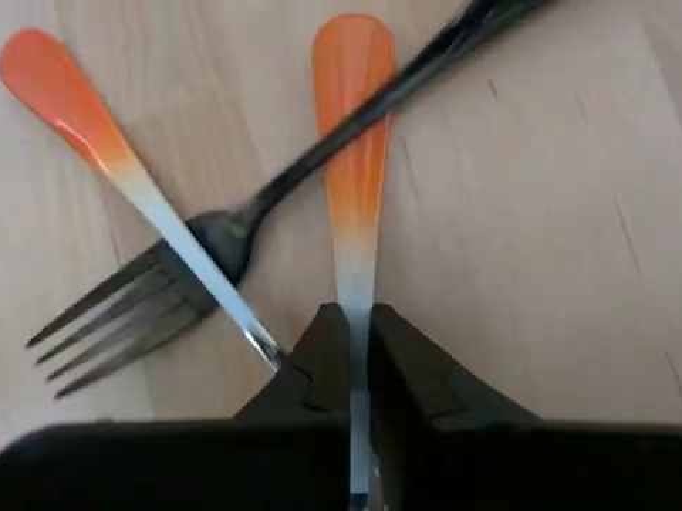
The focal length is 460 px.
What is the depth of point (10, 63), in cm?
13.0
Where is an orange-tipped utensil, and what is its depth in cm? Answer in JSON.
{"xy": [354, 43], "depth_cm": 11.0}
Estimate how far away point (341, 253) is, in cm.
10.8
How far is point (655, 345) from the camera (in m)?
0.098
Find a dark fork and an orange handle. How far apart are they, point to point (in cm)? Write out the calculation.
Dark fork: pixel (168, 298), depth: about 11.9 cm
Orange handle: pixel (41, 77), depth: about 12.7 cm
Gap in the image plane: about 7.2 cm
Depth gap = 12.7 - 11.9 = 0.8 cm
Distance = sqrt(gap in the image plane^2 + depth gap^2) = sqrt(7.2^2 + 0.8^2) = 7.2 cm
